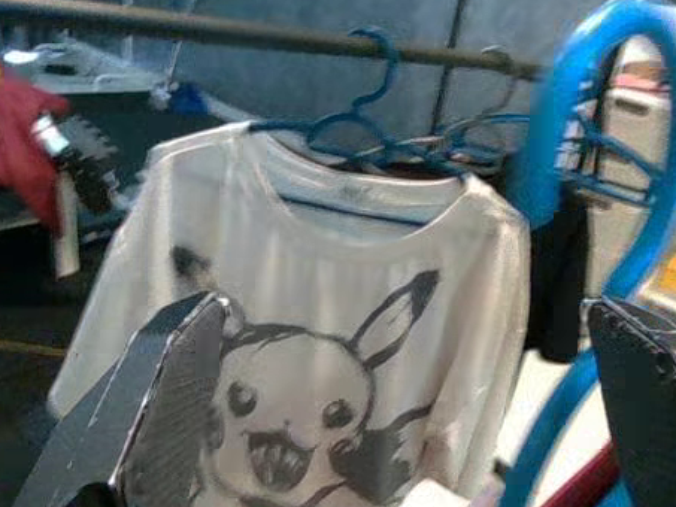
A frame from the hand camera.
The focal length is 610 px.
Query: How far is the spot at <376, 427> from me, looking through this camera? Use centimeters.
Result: 57.3 centimeters.
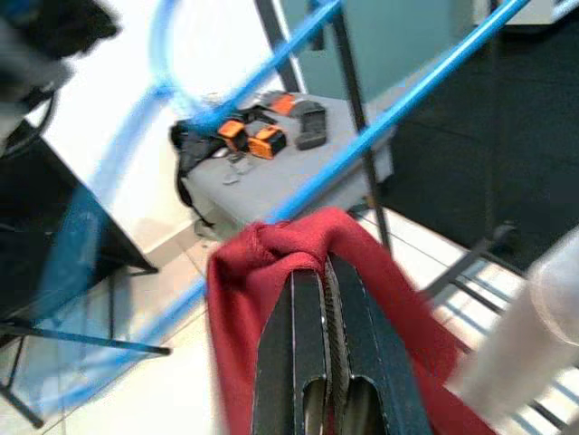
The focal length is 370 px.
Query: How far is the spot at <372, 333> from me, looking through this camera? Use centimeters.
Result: 7.4 centimeters.
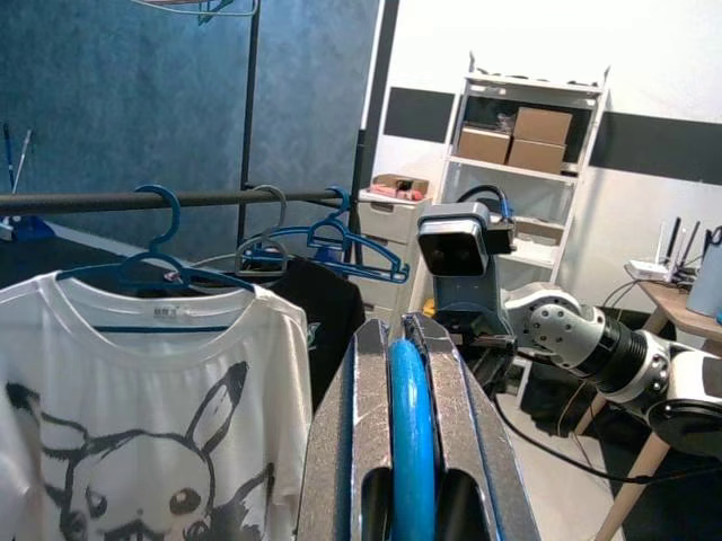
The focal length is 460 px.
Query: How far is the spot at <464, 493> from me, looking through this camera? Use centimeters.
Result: 6.4 centimeters.
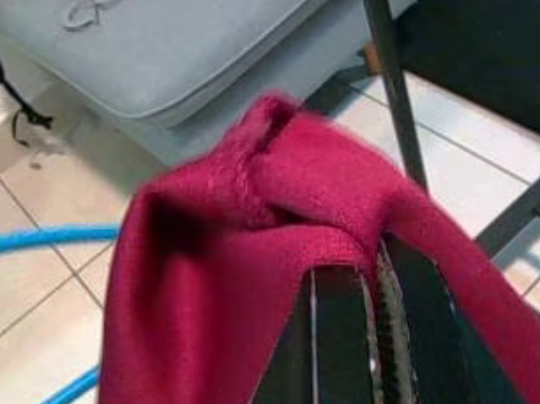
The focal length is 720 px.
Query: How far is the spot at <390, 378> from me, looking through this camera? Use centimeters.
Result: 8.0 centimeters.
